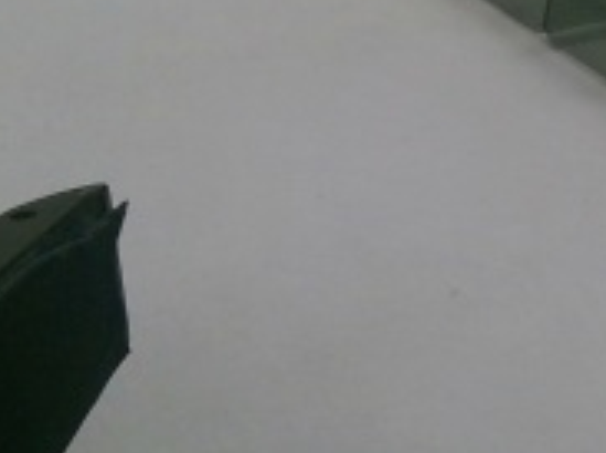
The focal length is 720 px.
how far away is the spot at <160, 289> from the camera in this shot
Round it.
0.18 meters

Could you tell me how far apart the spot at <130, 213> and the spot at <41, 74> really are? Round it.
0.08 meters

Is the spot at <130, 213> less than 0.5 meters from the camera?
yep

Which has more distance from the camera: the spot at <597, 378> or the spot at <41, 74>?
the spot at <41, 74>

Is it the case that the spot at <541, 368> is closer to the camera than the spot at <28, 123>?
yep

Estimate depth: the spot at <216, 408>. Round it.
0.16 meters

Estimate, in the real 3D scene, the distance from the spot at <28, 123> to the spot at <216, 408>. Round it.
0.12 meters

